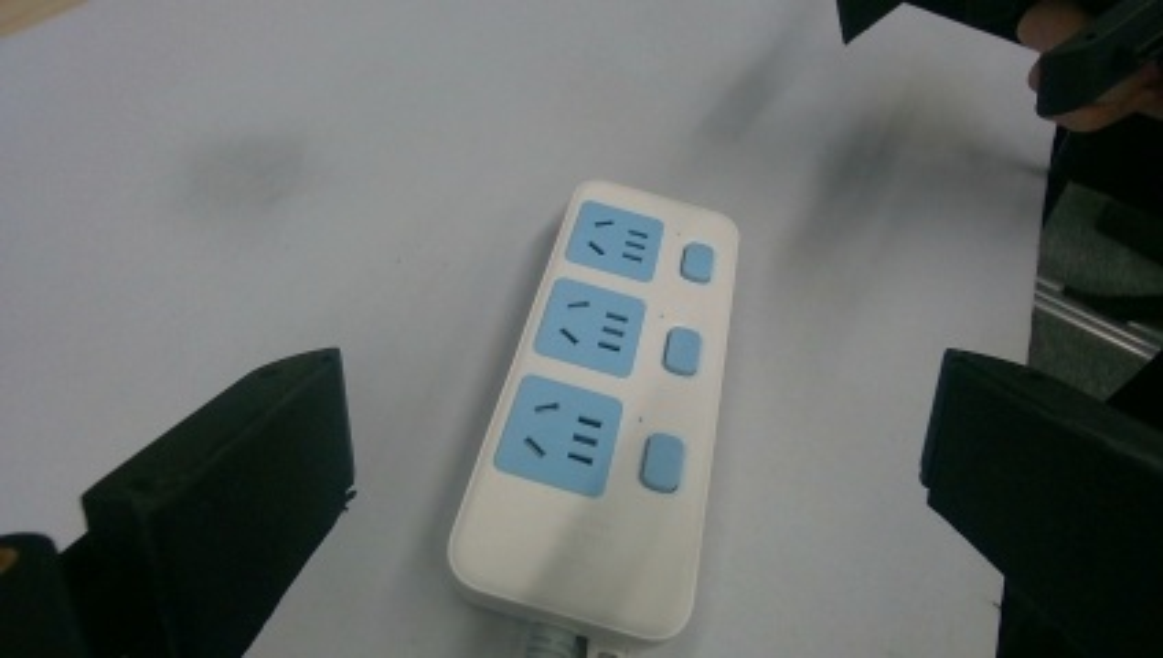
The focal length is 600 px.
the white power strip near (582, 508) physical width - 7 centimeters.
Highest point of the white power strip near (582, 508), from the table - 3 centimeters.
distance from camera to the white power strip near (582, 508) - 18 centimeters.
